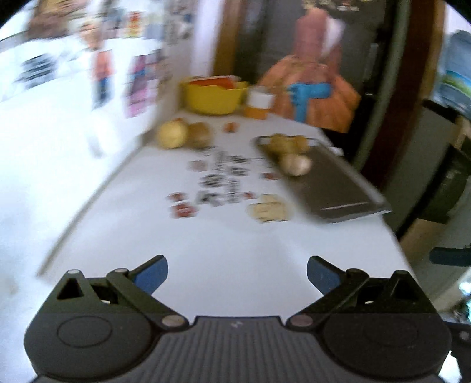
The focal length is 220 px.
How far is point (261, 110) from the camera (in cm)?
62.9
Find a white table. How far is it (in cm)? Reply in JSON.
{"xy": [230, 244], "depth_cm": 25.6}
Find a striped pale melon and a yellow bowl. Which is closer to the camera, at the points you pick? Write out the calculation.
Striped pale melon: at (295, 165), depth ≈ 38.5 cm
Yellow bowl: at (214, 97), depth ≈ 55.1 cm
Depths: 38.5 < 55.1
Closer to the camera: striped pale melon
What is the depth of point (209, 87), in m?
0.521
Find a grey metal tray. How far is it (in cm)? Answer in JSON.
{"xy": [338, 191], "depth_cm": 39.1}
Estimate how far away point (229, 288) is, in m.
0.211
